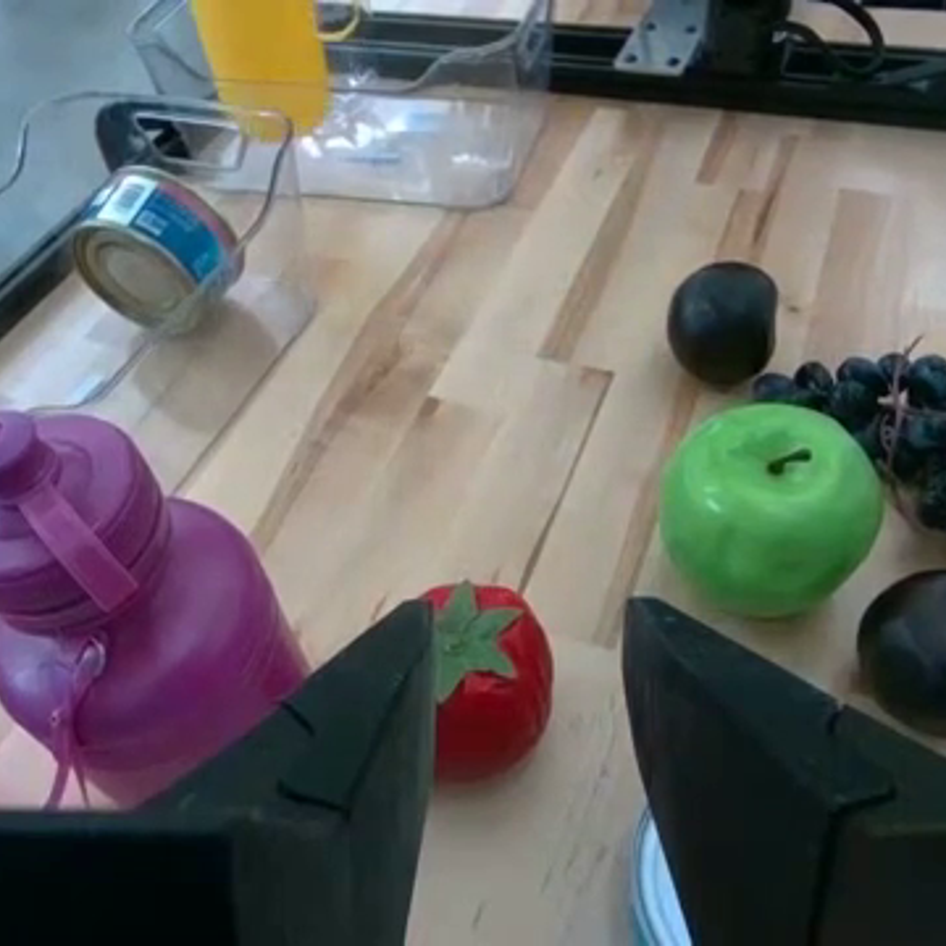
**Locate the purple bottle relative to the gripper fingertips. Express the answer as x, y, z in millimeters on the camera axes x right, y down, z forward.**
(-85, 11, 76)

